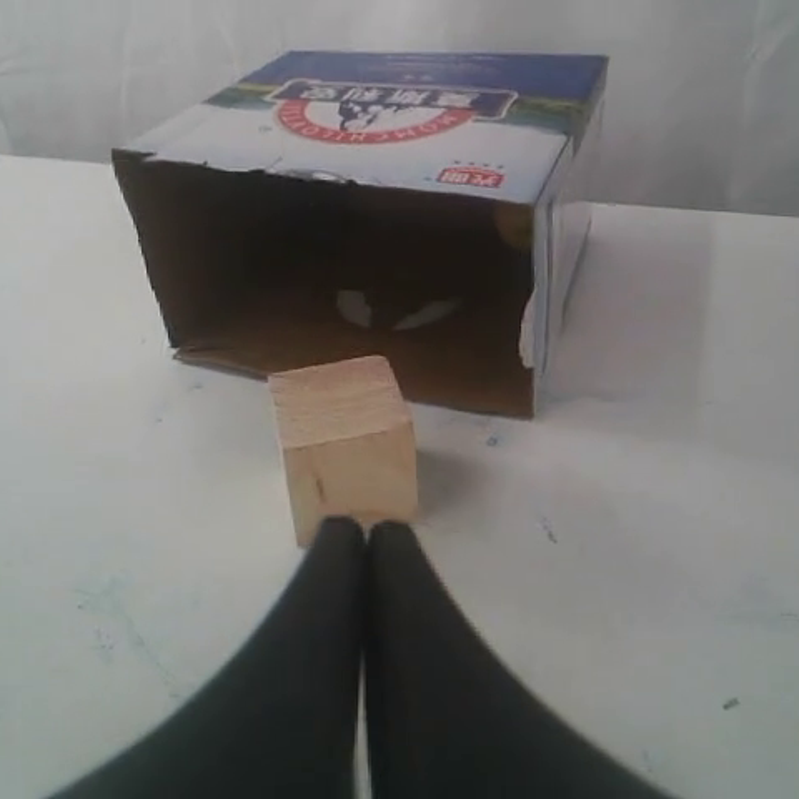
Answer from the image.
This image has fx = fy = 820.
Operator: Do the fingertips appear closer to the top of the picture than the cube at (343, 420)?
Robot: no
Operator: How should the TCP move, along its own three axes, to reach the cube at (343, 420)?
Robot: left: 0.007m, then down: 0.081m, then forward: 0.237m
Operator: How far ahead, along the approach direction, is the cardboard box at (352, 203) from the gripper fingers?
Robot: 0.315m
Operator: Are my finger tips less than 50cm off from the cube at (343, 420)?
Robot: yes
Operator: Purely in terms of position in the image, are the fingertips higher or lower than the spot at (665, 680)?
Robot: higher
